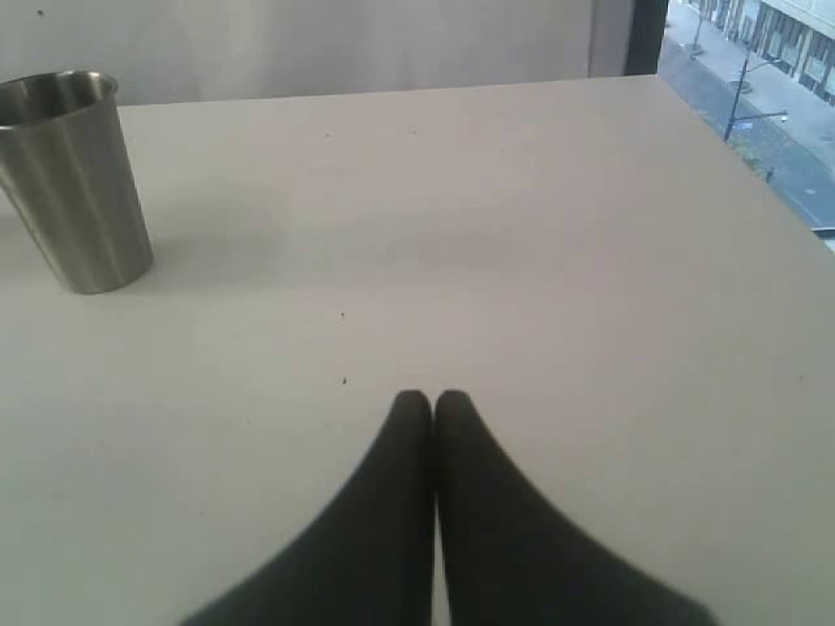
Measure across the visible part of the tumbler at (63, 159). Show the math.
Physical size ~ 14.6 cm
Edge pixels: (45, 74), (92, 294)
Apparent size = sqrt((92 - 45)**2 + (294 - 74)**2) = 225 px
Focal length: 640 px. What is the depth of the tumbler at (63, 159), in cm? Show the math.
Distance = focal length * physical size / apparent size = 640 * 14.6 / 225 = 41.5 cm
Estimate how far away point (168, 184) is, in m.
0.57
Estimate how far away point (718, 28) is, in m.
2.49
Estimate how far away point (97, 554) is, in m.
0.28
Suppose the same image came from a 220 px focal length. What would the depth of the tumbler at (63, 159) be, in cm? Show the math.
Distance = focal length * physical size / apparent size = 220 * 14.6 / 225 = 14.3 cm
